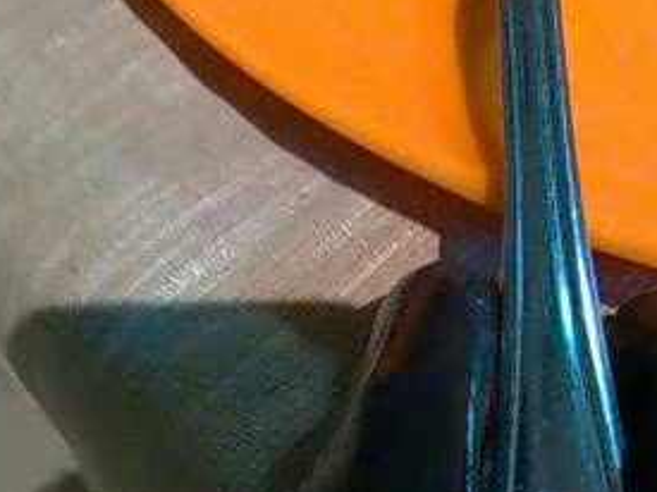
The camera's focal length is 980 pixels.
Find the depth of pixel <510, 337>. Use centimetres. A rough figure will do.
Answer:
about 9 cm
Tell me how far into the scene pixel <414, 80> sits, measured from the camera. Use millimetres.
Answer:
about 124 mm
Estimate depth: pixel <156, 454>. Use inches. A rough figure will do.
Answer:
about 5 in
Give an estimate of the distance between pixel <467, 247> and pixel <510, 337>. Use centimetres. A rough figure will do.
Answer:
about 3 cm
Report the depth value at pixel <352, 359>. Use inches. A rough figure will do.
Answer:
about 4 in
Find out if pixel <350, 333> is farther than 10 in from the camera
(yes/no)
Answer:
no
